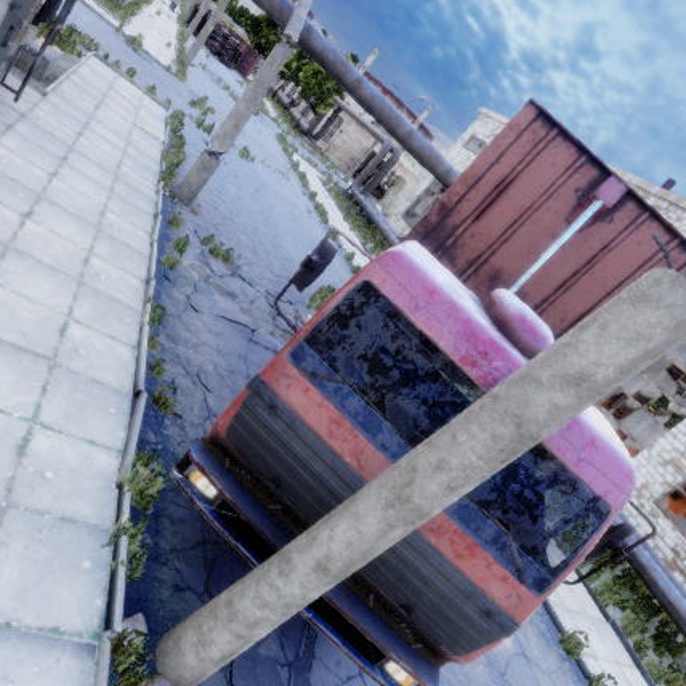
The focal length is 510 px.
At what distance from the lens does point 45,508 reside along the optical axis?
4.55 metres

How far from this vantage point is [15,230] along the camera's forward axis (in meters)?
7.27

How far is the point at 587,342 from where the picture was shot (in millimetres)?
2748

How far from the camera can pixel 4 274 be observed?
21.0 ft

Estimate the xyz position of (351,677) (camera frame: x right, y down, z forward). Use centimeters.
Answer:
(9, 364, 563)

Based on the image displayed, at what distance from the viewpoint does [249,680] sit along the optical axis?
4695 mm

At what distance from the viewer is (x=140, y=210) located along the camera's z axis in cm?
1086

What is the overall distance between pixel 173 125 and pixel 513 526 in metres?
17.3

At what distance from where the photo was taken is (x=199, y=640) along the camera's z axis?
157 inches

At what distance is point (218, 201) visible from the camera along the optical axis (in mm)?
15499

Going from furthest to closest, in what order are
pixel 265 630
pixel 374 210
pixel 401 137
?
1. pixel 374 210
2. pixel 401 137
3. pixel 265 630

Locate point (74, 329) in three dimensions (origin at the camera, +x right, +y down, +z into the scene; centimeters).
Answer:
(-351, -18, 660)

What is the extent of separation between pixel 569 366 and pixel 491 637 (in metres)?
2.58

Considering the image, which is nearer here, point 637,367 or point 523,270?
point 637,367

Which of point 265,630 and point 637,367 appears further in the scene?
point 265,630

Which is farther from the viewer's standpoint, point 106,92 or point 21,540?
point 106,92

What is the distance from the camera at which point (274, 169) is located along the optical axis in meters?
26.9

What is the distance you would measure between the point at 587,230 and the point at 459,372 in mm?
4879

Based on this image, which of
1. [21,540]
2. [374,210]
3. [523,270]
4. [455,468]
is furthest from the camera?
[374,210]

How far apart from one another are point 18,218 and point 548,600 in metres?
11.8

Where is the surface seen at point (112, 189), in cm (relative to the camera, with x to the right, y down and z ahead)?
(-487, -324, 1067)

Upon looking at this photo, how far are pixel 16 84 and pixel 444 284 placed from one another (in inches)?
470

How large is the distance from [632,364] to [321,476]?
2368 millimetres
